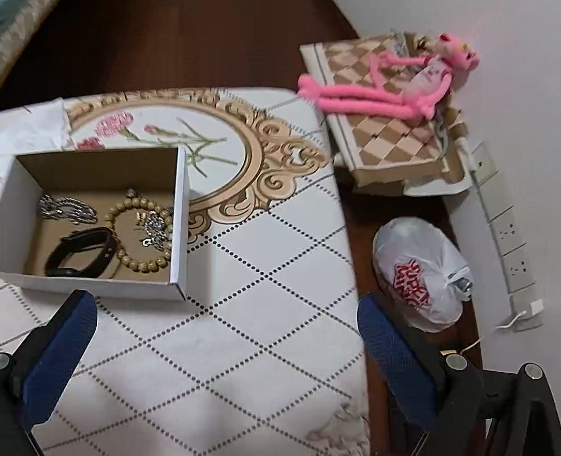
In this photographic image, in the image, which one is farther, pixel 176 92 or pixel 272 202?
pixel 176 92

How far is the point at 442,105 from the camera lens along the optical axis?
2.334 ft

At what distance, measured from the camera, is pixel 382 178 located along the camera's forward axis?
667 millimetres

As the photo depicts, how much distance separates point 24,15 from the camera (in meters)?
0.443

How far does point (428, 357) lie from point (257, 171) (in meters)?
0.288

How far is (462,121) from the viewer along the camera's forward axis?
690mm

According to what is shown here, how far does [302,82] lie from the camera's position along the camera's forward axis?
0.705 metres

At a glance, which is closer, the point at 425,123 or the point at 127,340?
the point at 127,340

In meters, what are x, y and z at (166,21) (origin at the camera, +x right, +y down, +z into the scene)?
(-0.468, -0.903, 1.117)

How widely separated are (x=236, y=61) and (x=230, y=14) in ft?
1.232

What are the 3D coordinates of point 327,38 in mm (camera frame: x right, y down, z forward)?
(239, -817, 1219)

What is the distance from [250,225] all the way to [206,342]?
0.119 meters

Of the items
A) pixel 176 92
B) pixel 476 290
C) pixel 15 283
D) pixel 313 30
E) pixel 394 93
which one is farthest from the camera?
pixel 313 30

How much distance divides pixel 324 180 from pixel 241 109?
0.444 ft

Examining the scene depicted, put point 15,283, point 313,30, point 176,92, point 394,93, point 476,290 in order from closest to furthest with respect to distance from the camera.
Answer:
point 15,283 → point 176,92 → point 476,290 → point 394,93 → point 313,30

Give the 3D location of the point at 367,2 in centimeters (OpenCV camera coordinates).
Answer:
(38.3, -86.0, 99.3)

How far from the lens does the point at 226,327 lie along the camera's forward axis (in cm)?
27.0

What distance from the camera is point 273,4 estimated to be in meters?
1.283

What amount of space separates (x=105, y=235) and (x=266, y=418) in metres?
0.220

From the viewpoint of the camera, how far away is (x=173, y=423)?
0.227m

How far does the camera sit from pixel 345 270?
1.021 ft

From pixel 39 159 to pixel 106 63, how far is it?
100.8 centimetres

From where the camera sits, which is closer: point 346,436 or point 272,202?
point 346,436
